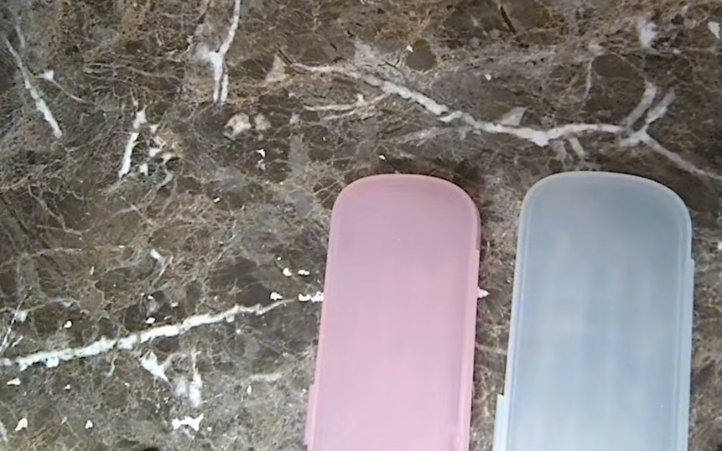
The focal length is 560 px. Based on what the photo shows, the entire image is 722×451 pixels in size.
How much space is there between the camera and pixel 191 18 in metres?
0.348

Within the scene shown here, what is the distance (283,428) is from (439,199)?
0.135 metres

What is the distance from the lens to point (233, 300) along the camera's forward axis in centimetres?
32.1

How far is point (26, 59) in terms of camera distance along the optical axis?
0.388 metres

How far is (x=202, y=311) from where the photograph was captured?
32.6 centimetres

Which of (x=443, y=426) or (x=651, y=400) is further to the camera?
(x=443, y=426)

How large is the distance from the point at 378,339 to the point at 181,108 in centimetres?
17.5

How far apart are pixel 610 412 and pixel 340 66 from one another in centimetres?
21.0

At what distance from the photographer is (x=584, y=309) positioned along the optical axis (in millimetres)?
251

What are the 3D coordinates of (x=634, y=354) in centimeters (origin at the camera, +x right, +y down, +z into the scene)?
(12.2, 5.2, 24.4)

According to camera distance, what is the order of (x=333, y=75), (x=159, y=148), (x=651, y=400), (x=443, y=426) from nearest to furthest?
(x=651, y=400) → (x=443, y=426) → (x=333, y=75) → (x=159, y=148)

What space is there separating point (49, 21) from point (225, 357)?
0.791 feet

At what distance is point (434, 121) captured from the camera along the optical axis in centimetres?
29.0

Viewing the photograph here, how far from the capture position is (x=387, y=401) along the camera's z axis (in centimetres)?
27.4

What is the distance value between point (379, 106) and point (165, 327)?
0.163m

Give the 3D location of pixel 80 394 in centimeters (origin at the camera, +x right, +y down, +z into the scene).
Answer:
(-15.2, 8.5, 34.8)

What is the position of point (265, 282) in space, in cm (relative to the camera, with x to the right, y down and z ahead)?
(-4.9, 2.6, 31.5)

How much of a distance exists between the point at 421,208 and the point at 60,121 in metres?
0.243

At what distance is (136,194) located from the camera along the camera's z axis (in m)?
0.348

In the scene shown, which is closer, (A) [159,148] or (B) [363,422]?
(B) [363,422]

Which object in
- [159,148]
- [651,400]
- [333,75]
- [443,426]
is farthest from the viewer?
[159,148]

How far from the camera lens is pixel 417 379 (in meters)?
0.273
